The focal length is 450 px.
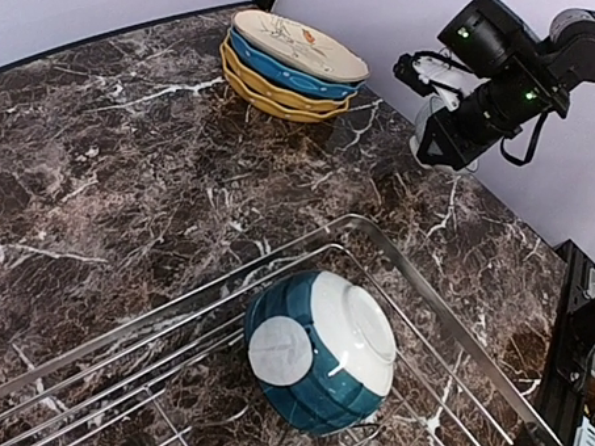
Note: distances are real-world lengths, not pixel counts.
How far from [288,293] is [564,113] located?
30.9cm

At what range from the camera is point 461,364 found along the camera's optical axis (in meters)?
0.436

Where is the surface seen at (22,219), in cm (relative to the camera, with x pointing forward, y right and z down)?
(34.2, -23.8, -0.2)

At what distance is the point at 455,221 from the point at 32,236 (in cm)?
50.1

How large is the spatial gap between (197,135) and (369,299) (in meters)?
0.288

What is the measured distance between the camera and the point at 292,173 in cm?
51.0

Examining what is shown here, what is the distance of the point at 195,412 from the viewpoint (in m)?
0.311

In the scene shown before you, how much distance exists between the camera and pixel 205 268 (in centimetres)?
39.2

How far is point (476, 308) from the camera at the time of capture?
493mm

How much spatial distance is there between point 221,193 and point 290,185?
8.5 centimetres

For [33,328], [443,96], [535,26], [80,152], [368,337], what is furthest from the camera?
[535,26]

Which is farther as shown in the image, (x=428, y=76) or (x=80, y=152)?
(x=428, y=76)

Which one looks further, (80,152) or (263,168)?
(263,168)

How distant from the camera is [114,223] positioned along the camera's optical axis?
38.1 centimetres

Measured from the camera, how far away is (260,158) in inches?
19.93

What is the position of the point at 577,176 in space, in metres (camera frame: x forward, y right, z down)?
(0.638, 0.457, -0.076)

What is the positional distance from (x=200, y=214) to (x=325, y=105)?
0.739ft

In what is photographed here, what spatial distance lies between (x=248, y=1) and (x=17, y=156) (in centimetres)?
56.9

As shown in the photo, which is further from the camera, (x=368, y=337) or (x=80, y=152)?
(x=80, y=152)

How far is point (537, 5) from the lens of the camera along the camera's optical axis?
0.552 metres

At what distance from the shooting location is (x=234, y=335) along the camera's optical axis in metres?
0.364

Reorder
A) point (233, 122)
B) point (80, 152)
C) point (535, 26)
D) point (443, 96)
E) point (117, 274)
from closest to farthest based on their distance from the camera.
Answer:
point (117, 274) < point (80, 152) < point (443, 96) < point (233, 122) < point (535, 26)

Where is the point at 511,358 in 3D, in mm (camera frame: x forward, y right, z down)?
(467, 247, 159)
